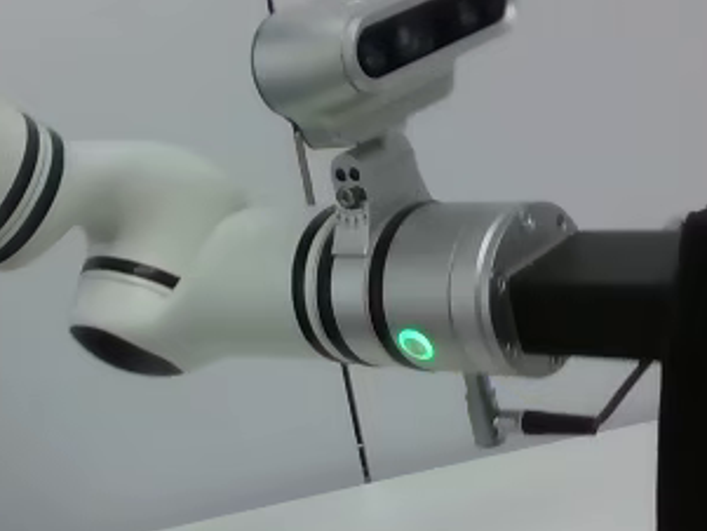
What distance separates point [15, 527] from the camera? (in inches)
Relative to the camera, point [15, 527] sits at a depth of 33.7 inches.
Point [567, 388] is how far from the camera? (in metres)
Point [567, 388] sits 0.888 metres from the camera.
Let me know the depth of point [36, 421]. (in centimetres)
In this image, the depth of point [36, 421] is roughly 85.0 centimetres.
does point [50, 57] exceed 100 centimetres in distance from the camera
No
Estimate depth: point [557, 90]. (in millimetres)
Seen from the camera, point [557, 90] lies at a depth of 867 millimetres.
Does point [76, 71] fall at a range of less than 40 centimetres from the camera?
No
